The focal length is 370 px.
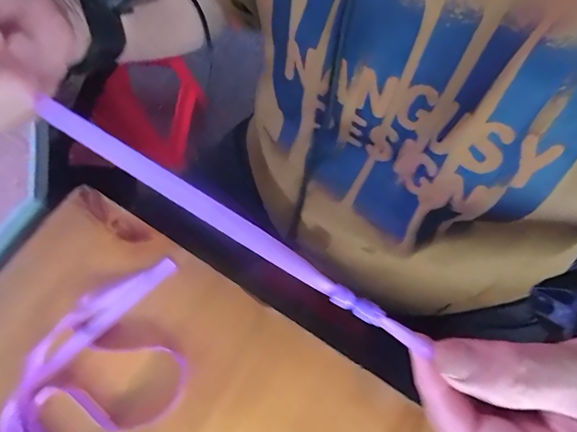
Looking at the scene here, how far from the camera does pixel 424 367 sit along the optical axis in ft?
0.498

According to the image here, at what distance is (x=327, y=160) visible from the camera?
282 millimetres

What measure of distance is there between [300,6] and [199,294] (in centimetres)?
19.7

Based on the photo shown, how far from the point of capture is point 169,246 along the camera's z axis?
27.7cm

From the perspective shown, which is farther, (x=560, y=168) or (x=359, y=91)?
(x=359, y=91)

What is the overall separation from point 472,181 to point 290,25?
14.2 cm

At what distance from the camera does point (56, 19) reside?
193mm

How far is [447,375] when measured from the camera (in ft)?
0.471

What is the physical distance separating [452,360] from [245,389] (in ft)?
0.485

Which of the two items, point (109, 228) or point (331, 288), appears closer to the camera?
point (331, 288)

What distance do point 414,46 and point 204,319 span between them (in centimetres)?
21.4

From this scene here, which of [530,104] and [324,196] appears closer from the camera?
[530,104]

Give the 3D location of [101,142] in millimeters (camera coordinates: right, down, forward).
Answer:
(-82, -32, 163)

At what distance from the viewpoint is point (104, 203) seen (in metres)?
0.289

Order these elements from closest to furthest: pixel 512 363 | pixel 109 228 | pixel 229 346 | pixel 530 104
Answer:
pixel 512 363 → pixel 530 104 → pixel 229 346 → pixel 109 228

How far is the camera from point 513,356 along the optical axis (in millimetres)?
139

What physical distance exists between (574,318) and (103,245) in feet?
0.988

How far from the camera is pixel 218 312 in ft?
0.855

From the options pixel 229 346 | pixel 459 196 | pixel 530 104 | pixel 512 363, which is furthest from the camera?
pixel 229 346

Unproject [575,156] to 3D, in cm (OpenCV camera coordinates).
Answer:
(14.1, -2.9, 18.3)

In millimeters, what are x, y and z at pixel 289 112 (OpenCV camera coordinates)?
(1, -79, 283)

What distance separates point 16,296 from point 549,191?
0.345 metres

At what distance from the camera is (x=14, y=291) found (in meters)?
0.268
